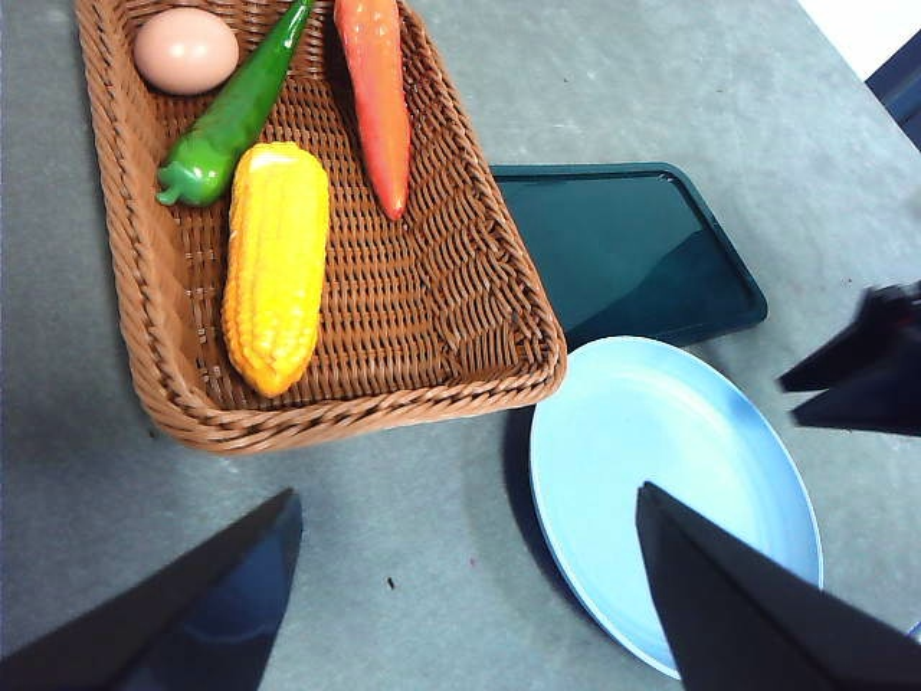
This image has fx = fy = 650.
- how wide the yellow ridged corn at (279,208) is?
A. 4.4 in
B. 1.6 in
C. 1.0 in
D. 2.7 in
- B
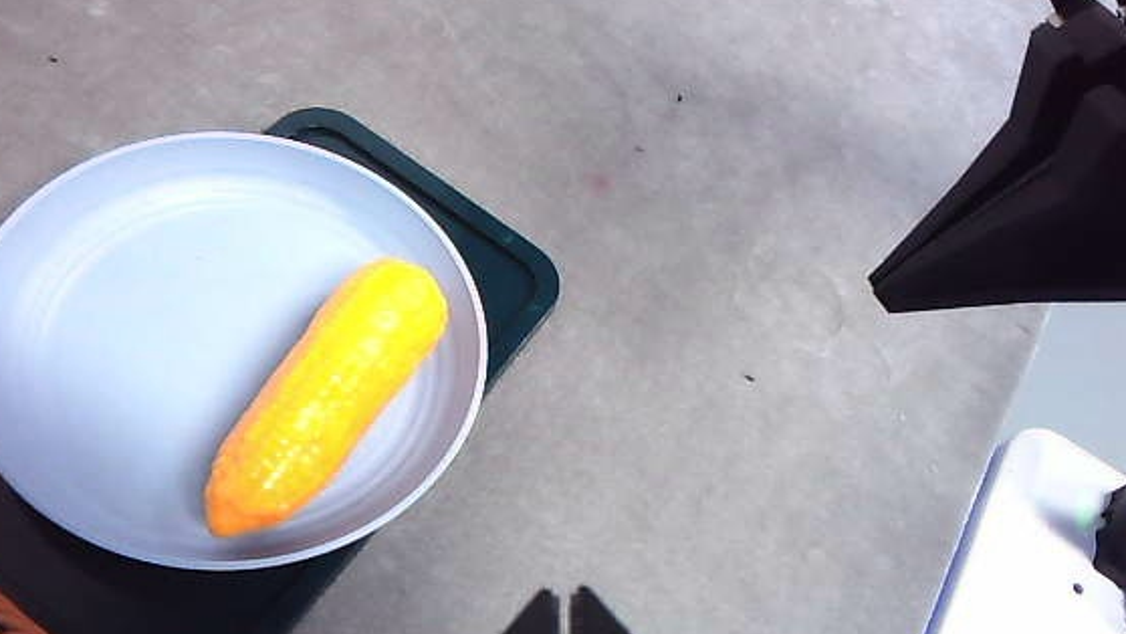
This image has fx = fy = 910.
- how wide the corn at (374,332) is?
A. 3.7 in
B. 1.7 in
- B
